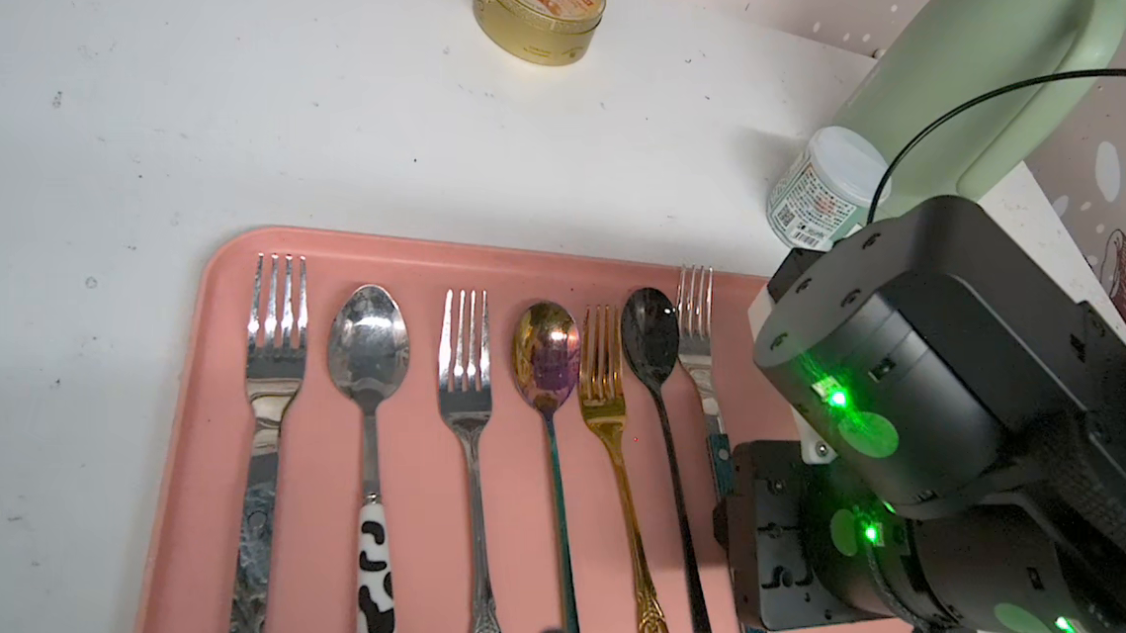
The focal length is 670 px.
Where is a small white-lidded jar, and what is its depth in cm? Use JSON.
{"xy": [815, 208], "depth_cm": 49.0}
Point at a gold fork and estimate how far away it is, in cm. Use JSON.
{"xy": [603, 402], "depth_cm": 37.0}
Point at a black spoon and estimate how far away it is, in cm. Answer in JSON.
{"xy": [649, 323], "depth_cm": 39.2}
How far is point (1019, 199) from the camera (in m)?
0.727
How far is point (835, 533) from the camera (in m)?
0.245
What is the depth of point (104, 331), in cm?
29.4
